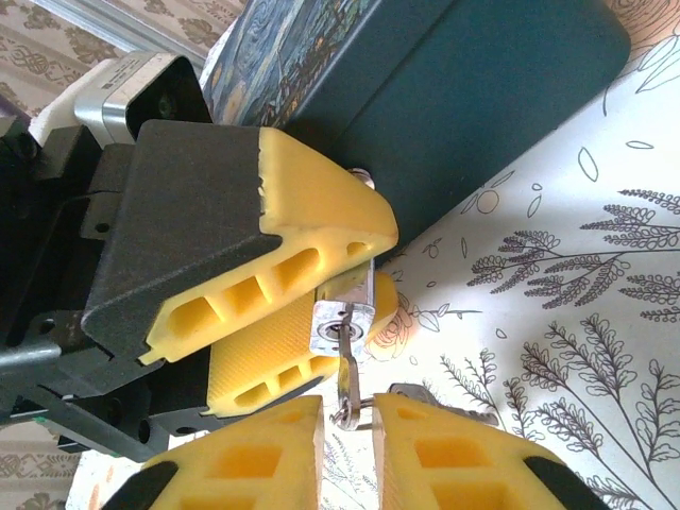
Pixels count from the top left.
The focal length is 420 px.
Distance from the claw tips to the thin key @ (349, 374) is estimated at 1.1cm.
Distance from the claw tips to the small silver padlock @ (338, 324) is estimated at 2.3cm.
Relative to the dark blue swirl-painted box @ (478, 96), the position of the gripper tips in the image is lower.
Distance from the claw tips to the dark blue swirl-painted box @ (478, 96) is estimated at 9.1cm.
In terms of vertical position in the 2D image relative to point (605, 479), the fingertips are further up.
